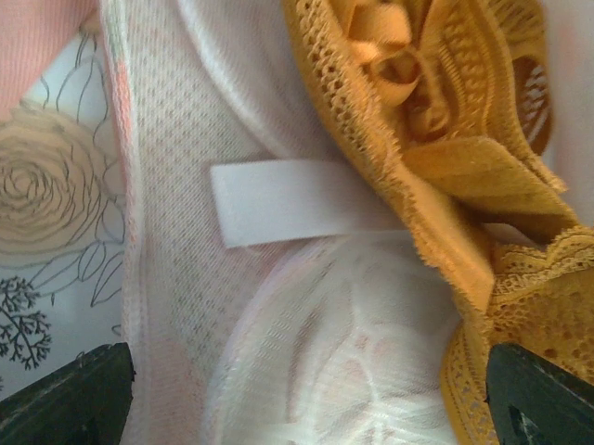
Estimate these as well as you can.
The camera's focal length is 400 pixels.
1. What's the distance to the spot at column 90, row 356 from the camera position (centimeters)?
about 8.3 centimetres
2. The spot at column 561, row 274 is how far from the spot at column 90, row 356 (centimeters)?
about 11.3 centimetres
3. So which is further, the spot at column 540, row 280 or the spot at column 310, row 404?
the spot at column 310, row 404
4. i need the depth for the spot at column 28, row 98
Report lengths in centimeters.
about 10.8 centimetres
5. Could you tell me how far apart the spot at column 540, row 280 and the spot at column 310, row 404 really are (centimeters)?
about 7.8 centimetres
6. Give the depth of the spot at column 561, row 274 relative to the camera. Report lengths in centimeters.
about 10.2 centimetres
